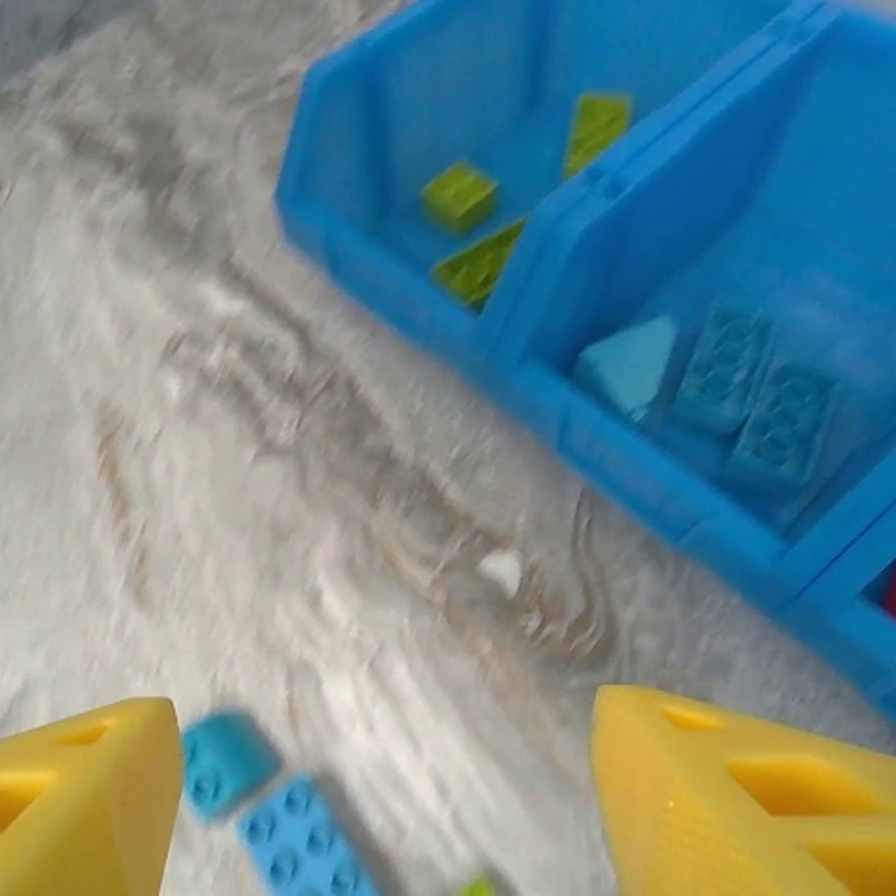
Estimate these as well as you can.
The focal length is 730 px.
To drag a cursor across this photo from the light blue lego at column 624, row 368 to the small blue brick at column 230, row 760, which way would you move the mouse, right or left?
Left
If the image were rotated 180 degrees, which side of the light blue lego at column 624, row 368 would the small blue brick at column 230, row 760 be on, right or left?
Right
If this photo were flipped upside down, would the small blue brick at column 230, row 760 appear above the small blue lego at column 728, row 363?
Yes
